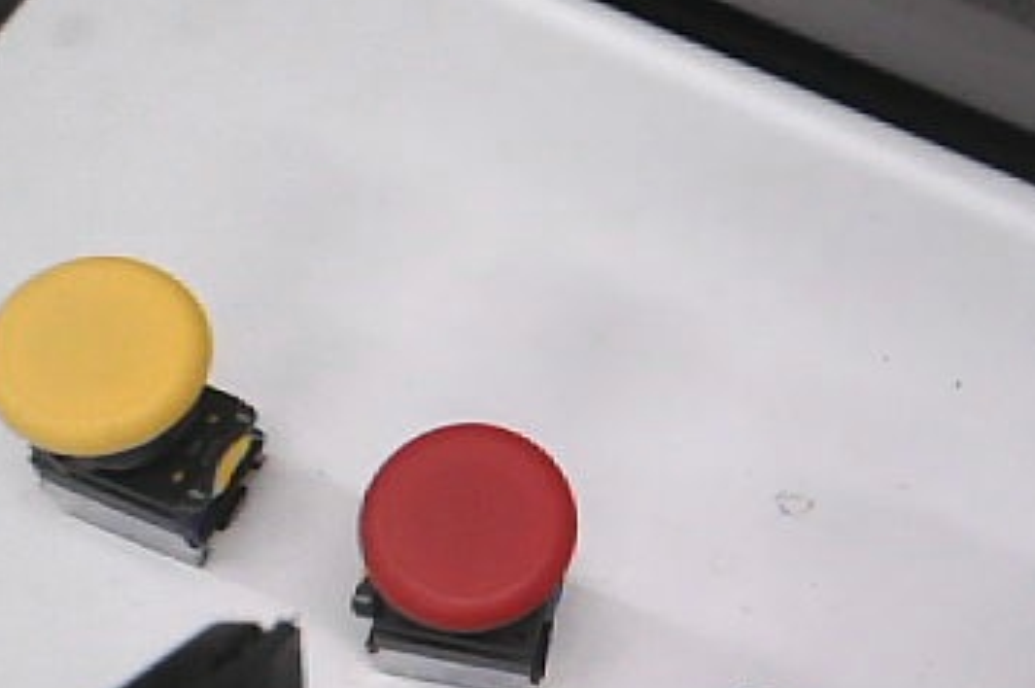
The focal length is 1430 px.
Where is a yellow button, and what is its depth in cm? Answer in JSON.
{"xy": [97, 348], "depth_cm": 25.5}
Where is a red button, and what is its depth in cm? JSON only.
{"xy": [467, 514], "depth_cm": 25.5}
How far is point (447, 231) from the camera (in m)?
0.363
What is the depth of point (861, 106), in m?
0.403
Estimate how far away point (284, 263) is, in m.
0.351
